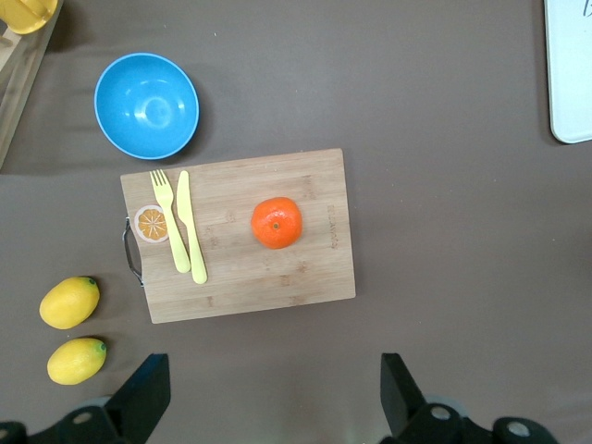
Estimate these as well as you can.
Could you estimate how far the spot at (85, 18) is from the camera (inches)? Return JSON. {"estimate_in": 19.4}
How far does the camera sit from the spot at (363, 66) (inches)? Return JSON. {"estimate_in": 20.6}
what's the real distance the spot at (419, 370) to the spot at (363, 66)
(in inches) Return JSON. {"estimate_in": 20.0}
From the camera's point of view, which is nearer: the spot at (419, 370) or the spot at (21, 21)? Return JSON. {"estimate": "spot at (21, 21)"}
How far from the camera would you say the spot at (378, 310) is (inches)? Return JSON. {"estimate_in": 23.4}
Roughly how far is the spot at (543, 195) from the spot at (85, 18) in the actual scene (inches)? Return JSON. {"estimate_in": 29.0}
From this vantage point, how far off is the spot at (568, 137) (inches)? Return JSON. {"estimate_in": 21.8}
